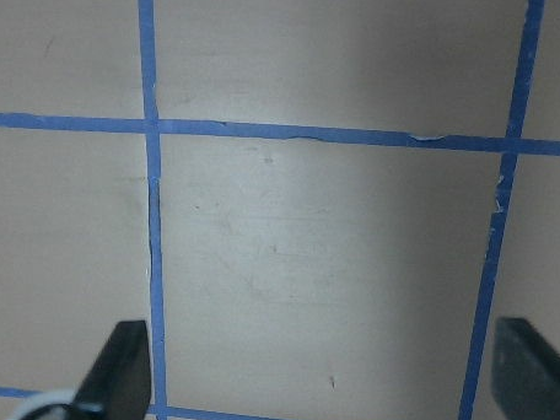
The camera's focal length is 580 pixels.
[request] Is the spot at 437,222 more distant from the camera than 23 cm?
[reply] yep
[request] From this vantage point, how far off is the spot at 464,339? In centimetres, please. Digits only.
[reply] 42
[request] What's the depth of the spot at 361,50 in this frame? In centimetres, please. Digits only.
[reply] 36
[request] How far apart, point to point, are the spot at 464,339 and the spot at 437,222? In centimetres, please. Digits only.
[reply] 9
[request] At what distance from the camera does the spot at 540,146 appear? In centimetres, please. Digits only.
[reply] 37
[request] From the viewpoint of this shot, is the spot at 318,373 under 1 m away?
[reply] yep
